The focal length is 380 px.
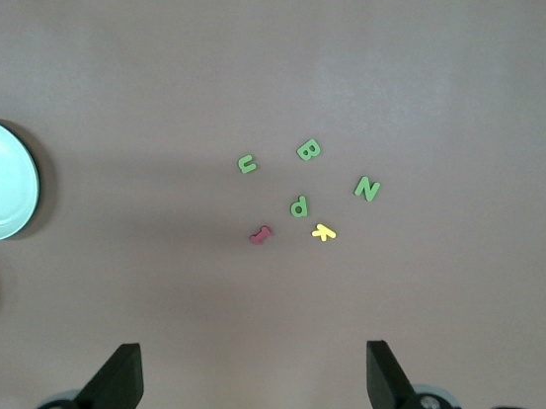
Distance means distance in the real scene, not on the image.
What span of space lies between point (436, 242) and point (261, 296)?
291 millimetres

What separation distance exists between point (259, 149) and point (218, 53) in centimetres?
14.7

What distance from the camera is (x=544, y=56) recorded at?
1.722 feet

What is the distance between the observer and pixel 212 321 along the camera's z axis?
0.64 meters

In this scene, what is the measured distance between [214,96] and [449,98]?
0.34 m

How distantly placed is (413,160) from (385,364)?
1.603 ft

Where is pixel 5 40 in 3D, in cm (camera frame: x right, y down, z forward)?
(-39.3, -24.0, 56.7)

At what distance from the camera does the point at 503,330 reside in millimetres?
609

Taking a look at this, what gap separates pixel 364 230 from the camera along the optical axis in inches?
23.26

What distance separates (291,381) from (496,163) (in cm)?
48.2

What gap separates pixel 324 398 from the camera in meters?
0.65

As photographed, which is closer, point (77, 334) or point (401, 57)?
point (401, 57)

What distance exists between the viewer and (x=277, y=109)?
0.56m

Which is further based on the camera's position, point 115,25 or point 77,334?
point 77,334

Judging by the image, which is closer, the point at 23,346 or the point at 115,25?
the point at 115,25

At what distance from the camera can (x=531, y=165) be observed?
21.95 inches

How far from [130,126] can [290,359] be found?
0.46 meters

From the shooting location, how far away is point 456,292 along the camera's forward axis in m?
0.60

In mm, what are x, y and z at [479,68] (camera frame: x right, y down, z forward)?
(292, -192, 532)

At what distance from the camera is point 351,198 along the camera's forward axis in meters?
0.57

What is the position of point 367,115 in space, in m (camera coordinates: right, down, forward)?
(0.138, -0.130, 0.554)
